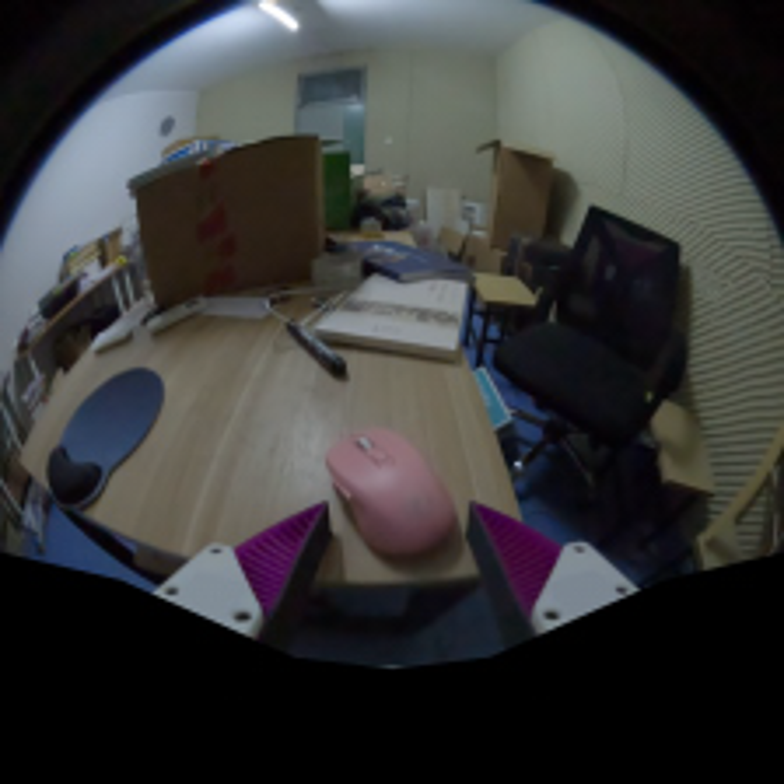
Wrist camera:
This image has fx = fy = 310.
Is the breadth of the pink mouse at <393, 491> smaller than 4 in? yes
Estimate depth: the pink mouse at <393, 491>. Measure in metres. 0.178
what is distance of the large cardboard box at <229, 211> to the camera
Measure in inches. 17.7
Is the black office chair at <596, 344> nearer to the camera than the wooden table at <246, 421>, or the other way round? wooden table
